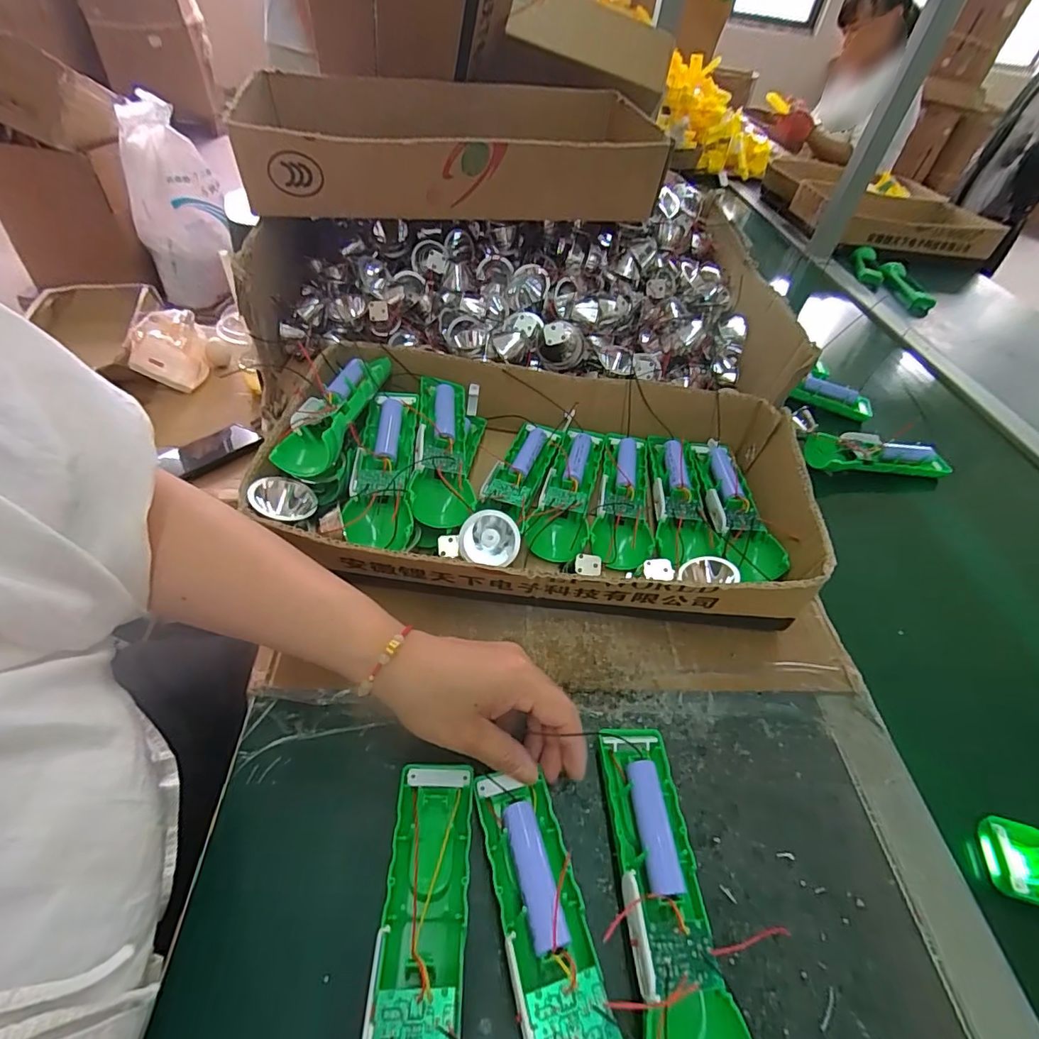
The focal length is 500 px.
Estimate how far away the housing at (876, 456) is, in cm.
55.0
